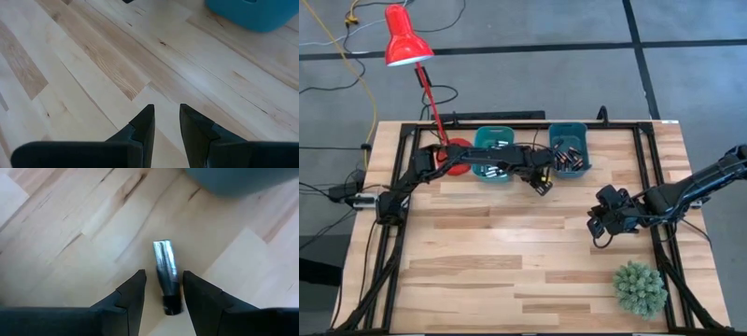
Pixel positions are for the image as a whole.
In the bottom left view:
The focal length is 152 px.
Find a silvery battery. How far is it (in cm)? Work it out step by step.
Location: (164, 273)
Edge pixels: (161, 240), (175, 314)
Span in the image = √((175 - 161)² + (314 - 240)²) = 75 px
Real span ≈ 4.8 cm
Distance = focal length · real span / span in the image = 152 · 4.8 / 75 = 9.7 cm
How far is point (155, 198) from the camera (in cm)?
9.6
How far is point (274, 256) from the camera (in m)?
0.099
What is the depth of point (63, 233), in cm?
9.6
